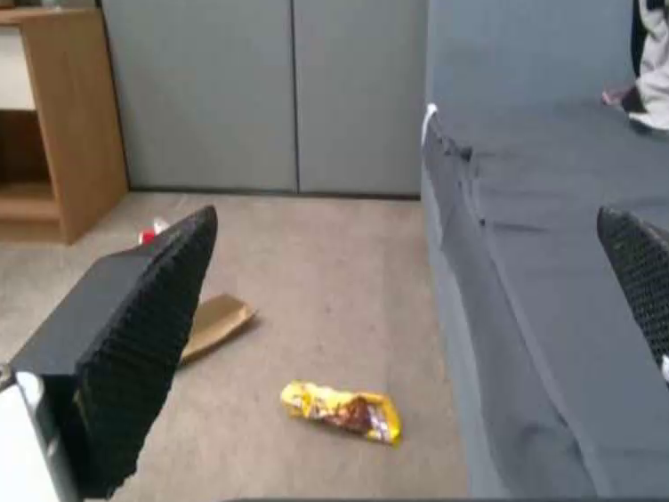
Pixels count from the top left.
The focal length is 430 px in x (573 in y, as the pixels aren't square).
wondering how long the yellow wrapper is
20.3 centimeters.
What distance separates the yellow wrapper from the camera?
69.9 centimeters.
